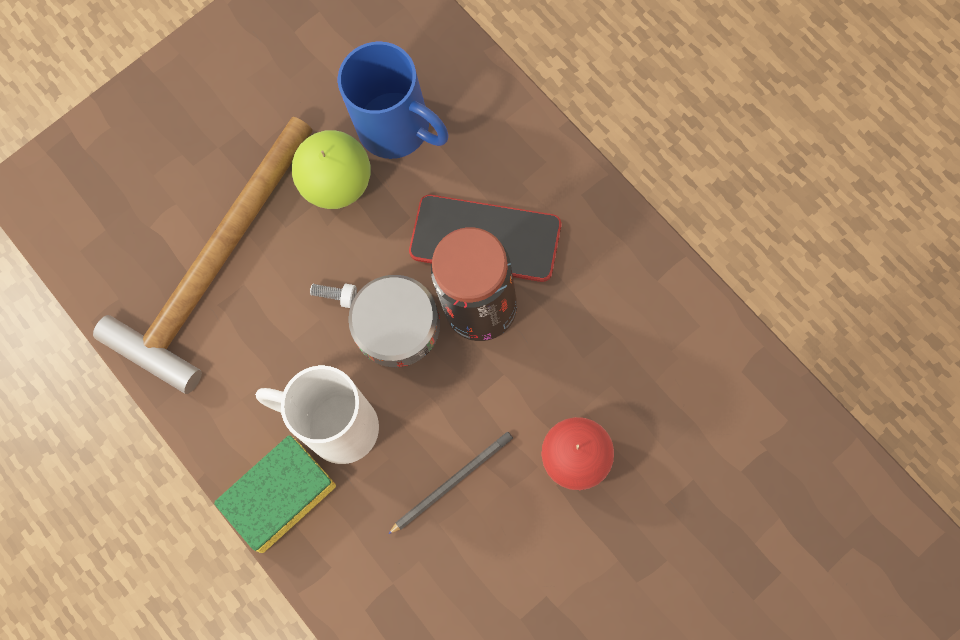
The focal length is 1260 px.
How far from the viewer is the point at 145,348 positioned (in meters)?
1.208

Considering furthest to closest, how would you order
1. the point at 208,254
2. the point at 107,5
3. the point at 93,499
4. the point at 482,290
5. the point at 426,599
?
the point at 107,5 → the point at 93,499 → the point at 208,254 → the point at 426,599 → the point at 482,290

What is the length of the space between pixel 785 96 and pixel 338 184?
3.502 ft

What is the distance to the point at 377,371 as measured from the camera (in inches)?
47.70

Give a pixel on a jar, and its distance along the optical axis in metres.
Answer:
(474, 283), 1.079 metres

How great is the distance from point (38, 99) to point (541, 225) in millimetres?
1243

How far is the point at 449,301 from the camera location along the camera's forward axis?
109.6 centimetres

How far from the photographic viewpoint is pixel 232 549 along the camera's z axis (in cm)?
190.2

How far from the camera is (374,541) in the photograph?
3.833 ft

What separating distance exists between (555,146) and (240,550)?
0.936 metres

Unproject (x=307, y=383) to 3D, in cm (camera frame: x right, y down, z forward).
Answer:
(-15.5, 5.7, 112.7)

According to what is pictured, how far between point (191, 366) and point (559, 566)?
0.398 metres

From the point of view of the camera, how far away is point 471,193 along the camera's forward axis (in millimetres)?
1253

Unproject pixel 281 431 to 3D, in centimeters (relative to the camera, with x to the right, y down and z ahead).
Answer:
(-19.0, 10.7, 120.3)

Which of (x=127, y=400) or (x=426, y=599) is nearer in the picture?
(x=426, y=599)

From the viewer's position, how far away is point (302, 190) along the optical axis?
1.216 meters

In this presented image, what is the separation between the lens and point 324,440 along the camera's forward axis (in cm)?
108.0

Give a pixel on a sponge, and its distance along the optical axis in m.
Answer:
(274, 494), 1.156 m

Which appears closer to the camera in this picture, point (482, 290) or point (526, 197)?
point (482, 290)
